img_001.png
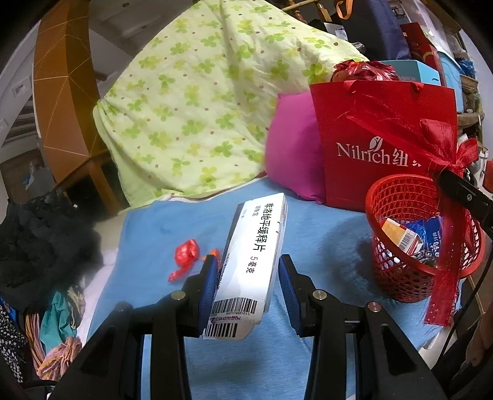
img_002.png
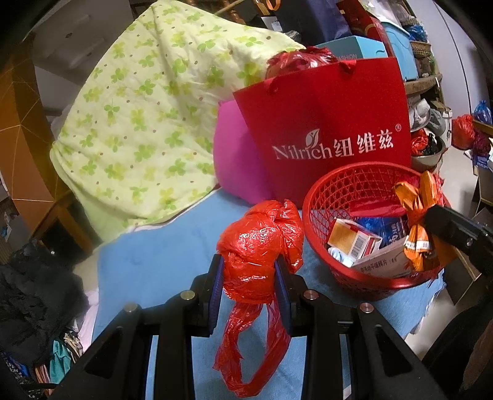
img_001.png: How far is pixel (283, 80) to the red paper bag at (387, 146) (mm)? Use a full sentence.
As the crow flies, pixel (283, 80) to the red paper bag at (387, 146) is 577 mm.
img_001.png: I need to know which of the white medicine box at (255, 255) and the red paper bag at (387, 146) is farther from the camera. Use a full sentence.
Of the white medicine box at (255, 255) and the red paper bag at (387, 146), the more distant from the viewpoint is the red paper bag.
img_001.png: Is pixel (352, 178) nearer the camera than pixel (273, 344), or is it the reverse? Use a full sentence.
Of pixel (352, 178) and pixel (273, 344), the camera is closer to pixel (273, 344).
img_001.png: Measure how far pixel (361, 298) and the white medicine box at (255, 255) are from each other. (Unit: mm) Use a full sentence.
As the crow flies, pixel (361, 298) to the white medicine box at (255, 255) is 264 mm.
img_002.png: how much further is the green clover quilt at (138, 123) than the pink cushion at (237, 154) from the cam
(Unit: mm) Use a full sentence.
The distance from the camera to the green clover quilt at (138, 123) exceeds that to the pink cushion at (237, 154) by 327 mm.
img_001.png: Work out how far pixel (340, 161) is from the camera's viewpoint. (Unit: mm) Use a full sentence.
The distance from the camera to pixel (340, 161) is 383 mm.
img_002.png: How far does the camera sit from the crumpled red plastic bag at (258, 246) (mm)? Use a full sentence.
Looking through the camera, the crumpled red plastic bag at (258, 246) is about 114 mm away.
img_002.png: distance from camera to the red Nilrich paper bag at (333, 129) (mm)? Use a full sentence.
The photo places the red Nilrich paper bag at (333, 129) at a depth of 280 mm.
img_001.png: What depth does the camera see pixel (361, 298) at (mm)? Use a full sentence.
Pixel (361, 298) lies at roughly 248 mm from the camera.
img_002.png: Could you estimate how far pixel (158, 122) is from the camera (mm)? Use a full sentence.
Pixel (158, 122) sits 891 mm from the camera.
